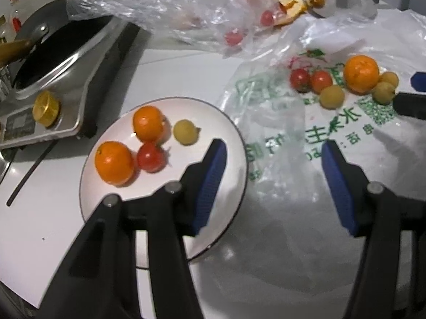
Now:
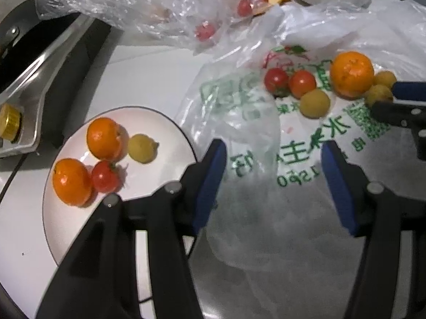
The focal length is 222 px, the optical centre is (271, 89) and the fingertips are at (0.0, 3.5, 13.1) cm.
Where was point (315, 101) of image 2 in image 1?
[332, 95]
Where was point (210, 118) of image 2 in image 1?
[247, 107]
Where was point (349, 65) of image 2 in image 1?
[359, 65]
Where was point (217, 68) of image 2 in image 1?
[251, 67]
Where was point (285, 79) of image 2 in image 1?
[306, 77]
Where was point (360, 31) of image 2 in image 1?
[368, 38]
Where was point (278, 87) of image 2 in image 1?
[301, 83]
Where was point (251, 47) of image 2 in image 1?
[280, 50]
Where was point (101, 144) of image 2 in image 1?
[148, 128]
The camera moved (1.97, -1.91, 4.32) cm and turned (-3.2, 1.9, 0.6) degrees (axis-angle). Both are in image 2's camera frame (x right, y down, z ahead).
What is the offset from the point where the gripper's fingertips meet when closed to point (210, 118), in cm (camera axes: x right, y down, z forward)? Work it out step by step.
Match in image 1: (247, 107)
Lens distortion: small
Without the rotation = (247, 107) rotated by (3.2, -1.9, -0.6) degrees = (240, 95)
Disparity in x = 240 - 210 = 30 px
Pixels from centre = 240 - 271 = -31 px
Depth = (focal length * move right - pixels from centre * move ahead) / disparity = (222 * 1.97 - (-31) * 4.32) / 30 = (437.34 - (-133.92)) / 30 = 571.26 / 30 = 19.0 cm
Right of the camera: about -5.4 cm
Down from the camera: about 2.5 cm
From the fingertips = (right, down, depth) - fingertips = (-5.4, 2.5, 19.0) - (0.0, 3.5, 13.1) = (-5.4, -1.0, 5.9) cm
Is that point where the fingertips would close? no
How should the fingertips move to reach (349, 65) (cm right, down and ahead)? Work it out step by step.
Match in image 1: (359, 65)
Lens distortion: small
Without the rotation = (359, 65) rotated by (3.2, -1.9, -0.6) degrees = (351, 52)
Disparity in y = 52 - 65 = -13 px
Pixels from centre = 52 - 89 = -37 px
Depth = (focal length * move down - pixels from centre * move ahead) / disparity = (222 * (-1.91) - (-37) * 4.32) / (-13) = (-424.02 - (-159.84)) / (-13) = -264.18 / (-13) = 20.3 cm
Right of the camera: about 7.5 cm
Down from the camera: about -2.3 cm
From the fingertips = (right, down, depth) - fingertips = (7.5, -2.3, 20.3) - (0.0, 3.5, 13.1) = (7.5, -5.8, 7.2) cm
Is that point where the fingertips would close? no
